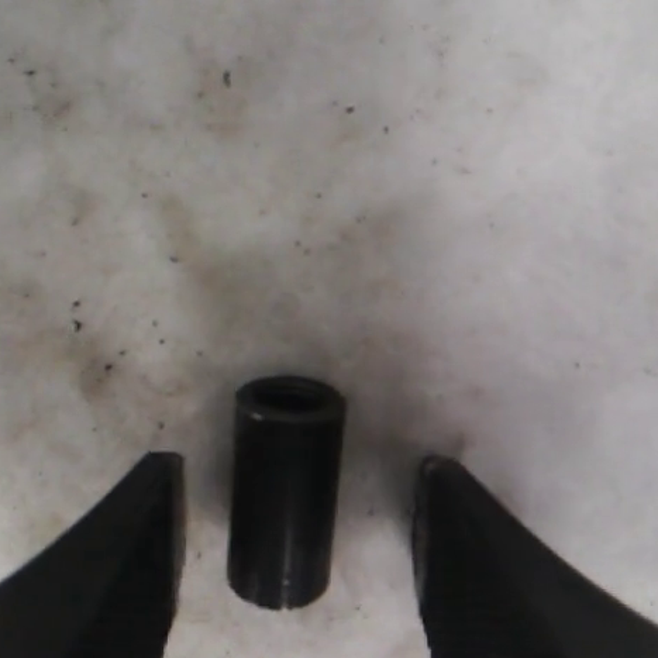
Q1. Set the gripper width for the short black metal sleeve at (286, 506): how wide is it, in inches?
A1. I'd say 0.7 in.

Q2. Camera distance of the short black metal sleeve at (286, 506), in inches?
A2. About 4.4 in from the camera.

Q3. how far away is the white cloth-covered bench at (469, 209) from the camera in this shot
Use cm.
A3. Roughly 11.1 cm.

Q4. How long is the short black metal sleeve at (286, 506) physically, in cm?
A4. 3.9 cm or so.

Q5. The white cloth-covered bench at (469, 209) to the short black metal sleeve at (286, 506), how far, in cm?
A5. Estimated: 5.6 cm.

